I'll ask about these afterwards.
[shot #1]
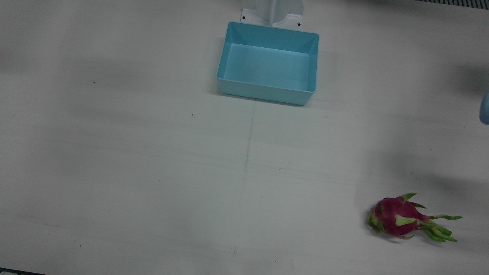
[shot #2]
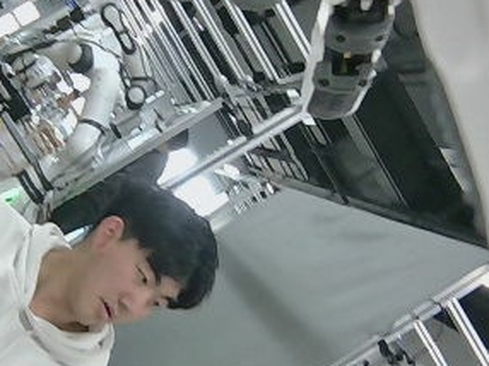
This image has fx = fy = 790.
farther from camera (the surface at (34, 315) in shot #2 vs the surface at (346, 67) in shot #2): The surface at (34, 315) in shot #2
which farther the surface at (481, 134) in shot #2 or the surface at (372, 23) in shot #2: The surface at (372, 23) in shot #2
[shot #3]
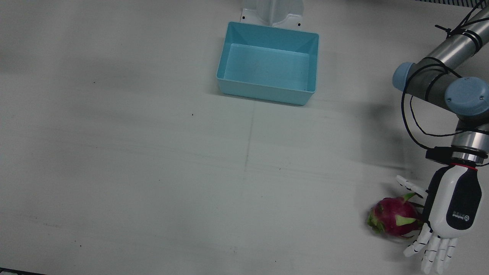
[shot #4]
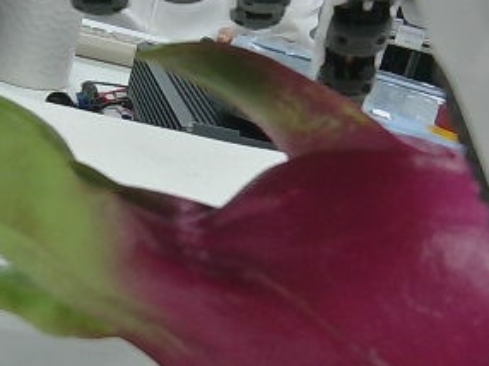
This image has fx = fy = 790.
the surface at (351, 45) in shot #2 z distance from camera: 0.18 metres
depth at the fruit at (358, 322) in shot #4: 0.11 metres
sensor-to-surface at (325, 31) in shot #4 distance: 0.19 metres
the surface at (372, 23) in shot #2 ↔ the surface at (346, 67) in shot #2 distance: 0.02 metres
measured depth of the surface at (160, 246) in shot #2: 1.25 metres
